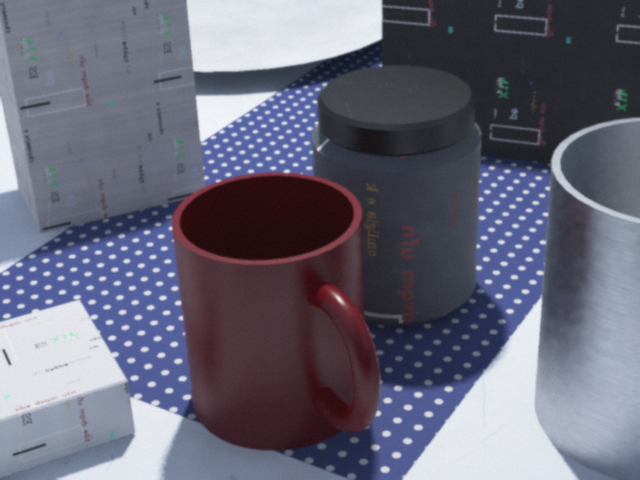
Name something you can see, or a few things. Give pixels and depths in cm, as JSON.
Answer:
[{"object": "mug", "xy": [275, 310], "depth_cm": 41.9}]

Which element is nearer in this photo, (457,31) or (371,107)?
(371,107)

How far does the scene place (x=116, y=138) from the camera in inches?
23.87

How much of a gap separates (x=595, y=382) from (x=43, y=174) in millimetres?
319

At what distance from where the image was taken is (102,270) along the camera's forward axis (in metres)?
0.578

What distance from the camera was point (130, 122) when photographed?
0.605 metres

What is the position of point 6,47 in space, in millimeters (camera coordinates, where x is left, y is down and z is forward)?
(155, -95, 559)

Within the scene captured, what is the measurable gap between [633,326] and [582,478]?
0.235 ft

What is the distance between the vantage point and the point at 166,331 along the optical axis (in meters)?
0.528

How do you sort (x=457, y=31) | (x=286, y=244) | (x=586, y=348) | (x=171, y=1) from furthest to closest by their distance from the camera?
(x=457, y=31), (x=171, y=1), (x=286, y=244), (x=586, y=348)

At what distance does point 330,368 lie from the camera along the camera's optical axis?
442mm

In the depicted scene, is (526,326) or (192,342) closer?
(192,342)

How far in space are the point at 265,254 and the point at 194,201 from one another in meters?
0.048

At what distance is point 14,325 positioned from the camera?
0.488 m

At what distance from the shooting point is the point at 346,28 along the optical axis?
2.817ft

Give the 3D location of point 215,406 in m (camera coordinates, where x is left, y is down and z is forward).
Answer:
(0.042, 0.067, 0.452)

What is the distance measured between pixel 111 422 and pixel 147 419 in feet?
0.068

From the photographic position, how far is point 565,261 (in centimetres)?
41.0
